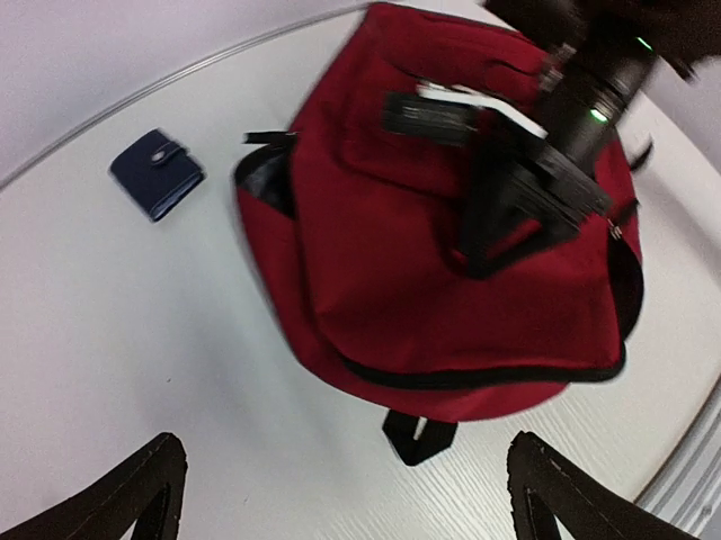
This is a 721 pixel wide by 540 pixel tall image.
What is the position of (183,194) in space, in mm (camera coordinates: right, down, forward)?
(-170, -70, 361)

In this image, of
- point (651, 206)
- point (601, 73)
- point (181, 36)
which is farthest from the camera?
point (181, 36)

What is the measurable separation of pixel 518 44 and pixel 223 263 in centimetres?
37.1

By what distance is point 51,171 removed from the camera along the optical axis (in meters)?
0.40

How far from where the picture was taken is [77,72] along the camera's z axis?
0.38 metres

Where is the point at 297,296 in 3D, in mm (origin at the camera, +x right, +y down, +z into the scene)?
(-38, 24, 275)

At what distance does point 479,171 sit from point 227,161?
269 mm

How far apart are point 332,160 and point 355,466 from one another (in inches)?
9.33

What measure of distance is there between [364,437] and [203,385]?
137mm

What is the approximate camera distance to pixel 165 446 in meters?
0.08

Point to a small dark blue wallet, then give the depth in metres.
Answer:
(158, 172), 0.359 metres

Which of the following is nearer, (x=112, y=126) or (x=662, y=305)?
(x=662, y=305)

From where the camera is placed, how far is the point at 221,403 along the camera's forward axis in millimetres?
284

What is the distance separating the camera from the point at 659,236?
0.35m

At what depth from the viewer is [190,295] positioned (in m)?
0.32

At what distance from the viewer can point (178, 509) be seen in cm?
8.4

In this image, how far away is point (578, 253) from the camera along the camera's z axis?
11.42 inches

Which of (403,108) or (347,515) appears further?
(347,515)
